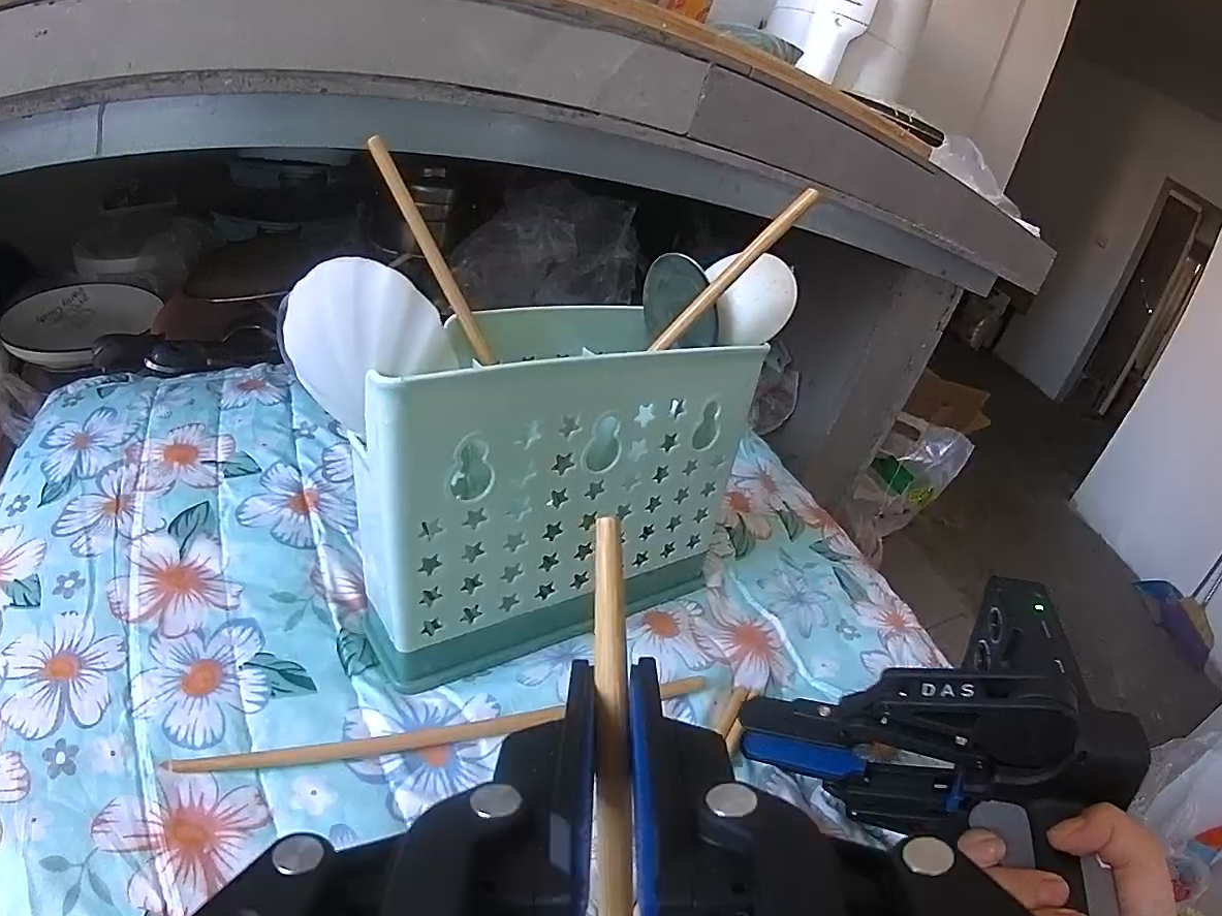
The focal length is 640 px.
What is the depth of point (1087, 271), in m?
3.396
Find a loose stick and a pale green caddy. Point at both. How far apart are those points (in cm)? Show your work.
Loose stick: at (405, 746), depth ≈ 23.4 cm
Pale green caddy: at (555, 498), depth ≈ 25.7 cm
Difference across the image ≈ 11.6 cm
Depth difference = 25.7 − 23.4 = 2.3 cm
Total distance = √(difference across the image² + depth difference²) = √(11.6² + 2.3²) = 11.8 cm
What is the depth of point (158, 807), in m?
0.174
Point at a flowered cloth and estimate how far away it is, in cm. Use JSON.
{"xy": [95, 611], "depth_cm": 21.8}
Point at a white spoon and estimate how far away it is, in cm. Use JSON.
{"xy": [756, 302], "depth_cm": 28.1}
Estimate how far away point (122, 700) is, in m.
0.197
